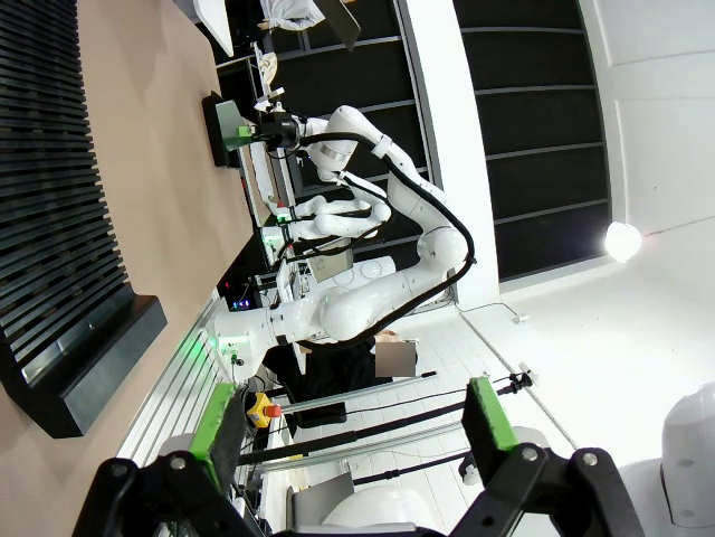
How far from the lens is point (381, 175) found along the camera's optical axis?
5.228 m

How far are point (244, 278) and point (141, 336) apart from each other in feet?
6.091

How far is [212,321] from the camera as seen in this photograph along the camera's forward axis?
1007 mm

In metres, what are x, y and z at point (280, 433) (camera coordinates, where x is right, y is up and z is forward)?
(-0.251, -0.522, 1.251)

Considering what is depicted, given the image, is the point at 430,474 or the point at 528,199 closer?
the point at 430,474

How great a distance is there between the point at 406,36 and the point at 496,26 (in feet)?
4.328

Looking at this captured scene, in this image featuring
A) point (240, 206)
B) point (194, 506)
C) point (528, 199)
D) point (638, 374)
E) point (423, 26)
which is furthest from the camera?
point (528, 199)

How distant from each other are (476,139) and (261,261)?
3.786 meters

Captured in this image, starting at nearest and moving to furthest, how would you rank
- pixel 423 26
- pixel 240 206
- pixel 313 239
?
pixel 240 206 → pixel 313 239 → pixel 423 26

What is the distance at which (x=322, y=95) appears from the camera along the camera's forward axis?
4794 millimetres

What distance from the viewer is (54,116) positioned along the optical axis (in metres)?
0.234

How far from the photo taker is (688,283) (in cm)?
418.1

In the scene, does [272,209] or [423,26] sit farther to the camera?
[423,26]

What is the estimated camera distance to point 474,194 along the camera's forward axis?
4.997m

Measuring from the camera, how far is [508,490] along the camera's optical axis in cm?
9.2

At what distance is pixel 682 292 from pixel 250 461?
571.8cm

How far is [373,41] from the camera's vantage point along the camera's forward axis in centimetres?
459.8

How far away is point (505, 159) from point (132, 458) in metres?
5.546

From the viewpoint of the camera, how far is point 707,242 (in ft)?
12.111

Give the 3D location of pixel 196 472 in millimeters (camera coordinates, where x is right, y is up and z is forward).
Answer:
(-45, -55, 97)

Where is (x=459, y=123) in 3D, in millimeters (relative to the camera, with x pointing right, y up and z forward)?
(1276, 1875, 4700)

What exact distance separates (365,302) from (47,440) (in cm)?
86.5

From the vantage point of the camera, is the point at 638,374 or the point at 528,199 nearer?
the point at 638,374
